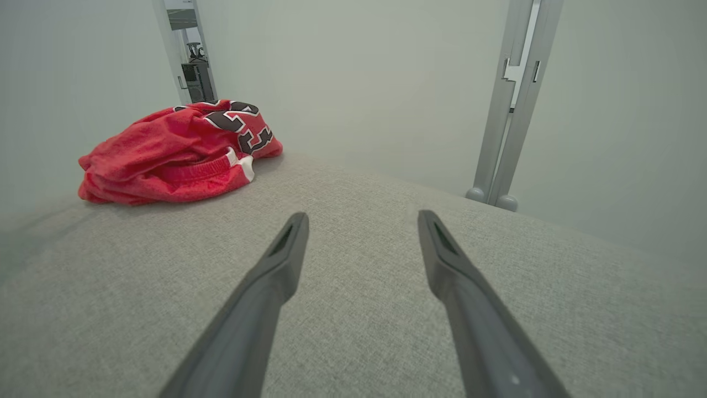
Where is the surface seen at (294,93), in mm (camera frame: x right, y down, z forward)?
(-176, -318, 819)

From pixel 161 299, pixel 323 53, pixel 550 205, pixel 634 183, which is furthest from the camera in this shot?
pixel 323 53

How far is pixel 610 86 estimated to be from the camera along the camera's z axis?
1.366 feet

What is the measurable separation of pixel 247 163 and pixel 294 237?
273mm

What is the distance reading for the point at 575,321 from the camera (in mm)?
162

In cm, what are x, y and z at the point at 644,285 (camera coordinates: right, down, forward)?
(21.3, 6.3, 19.0)

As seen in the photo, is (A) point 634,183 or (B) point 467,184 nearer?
(A) point 634,183

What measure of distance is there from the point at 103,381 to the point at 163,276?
76 millimetres

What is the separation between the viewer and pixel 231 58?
927 millimetres

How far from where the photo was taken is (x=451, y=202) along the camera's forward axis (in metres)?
0.312

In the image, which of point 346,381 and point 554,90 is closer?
point 346,381

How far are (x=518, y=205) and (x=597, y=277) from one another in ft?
1.363

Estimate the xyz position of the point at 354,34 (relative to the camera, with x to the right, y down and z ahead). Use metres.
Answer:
(0.003, -0.386, 0.635)

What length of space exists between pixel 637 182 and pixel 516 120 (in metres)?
0.219

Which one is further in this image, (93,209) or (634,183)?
(634,183)

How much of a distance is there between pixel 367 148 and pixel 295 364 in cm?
64.5

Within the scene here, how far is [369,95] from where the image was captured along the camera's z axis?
0.676 meters

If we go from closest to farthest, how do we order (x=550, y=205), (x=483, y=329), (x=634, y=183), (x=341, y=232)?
(x=483, y=329)
(x=341, y=232)
(x=634, y=183)
(x=550, y=205)

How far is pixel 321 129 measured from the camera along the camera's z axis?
0.816 metres

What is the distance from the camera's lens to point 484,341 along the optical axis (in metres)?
0.059

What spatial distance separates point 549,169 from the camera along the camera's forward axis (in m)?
0.514

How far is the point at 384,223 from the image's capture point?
0.847ft

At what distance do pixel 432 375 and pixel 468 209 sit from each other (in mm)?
194
